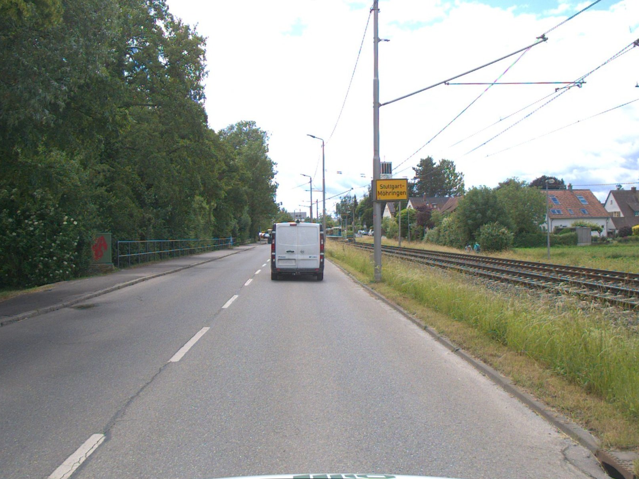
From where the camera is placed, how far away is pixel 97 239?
27.9m

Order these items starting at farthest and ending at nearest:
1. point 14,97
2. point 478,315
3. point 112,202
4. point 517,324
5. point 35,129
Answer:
point 112,202 > point 35,129 > point 14,97 > point 478,315 > point 517,324

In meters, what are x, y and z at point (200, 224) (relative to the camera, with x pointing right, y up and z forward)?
(-9.93, 1.16, 53.76)

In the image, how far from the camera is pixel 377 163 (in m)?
20.0

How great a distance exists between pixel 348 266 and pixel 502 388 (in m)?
23.6

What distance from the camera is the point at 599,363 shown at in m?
6.10

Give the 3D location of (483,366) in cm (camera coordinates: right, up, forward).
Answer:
(193, -143, 765)

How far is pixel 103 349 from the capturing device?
8830 mm

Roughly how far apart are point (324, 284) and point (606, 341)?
48.3ft

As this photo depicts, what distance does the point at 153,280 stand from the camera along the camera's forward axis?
2307 centimetres

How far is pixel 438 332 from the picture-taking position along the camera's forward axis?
10123mm

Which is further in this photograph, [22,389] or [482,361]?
[482,361]

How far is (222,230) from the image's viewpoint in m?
74.5

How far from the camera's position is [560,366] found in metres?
6.82

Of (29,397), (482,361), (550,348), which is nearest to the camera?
(29,397)

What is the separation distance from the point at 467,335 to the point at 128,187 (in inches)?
1284

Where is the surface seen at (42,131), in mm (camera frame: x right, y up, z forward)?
(-6820, 2539, 15786)

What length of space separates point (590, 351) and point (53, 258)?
22230mm

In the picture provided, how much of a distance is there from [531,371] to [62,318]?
929 cm

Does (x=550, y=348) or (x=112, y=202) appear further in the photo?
(x=112, y=202)

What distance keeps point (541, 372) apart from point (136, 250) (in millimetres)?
28860

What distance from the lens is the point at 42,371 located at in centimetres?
757

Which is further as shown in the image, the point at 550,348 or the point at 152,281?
the point at 152,281
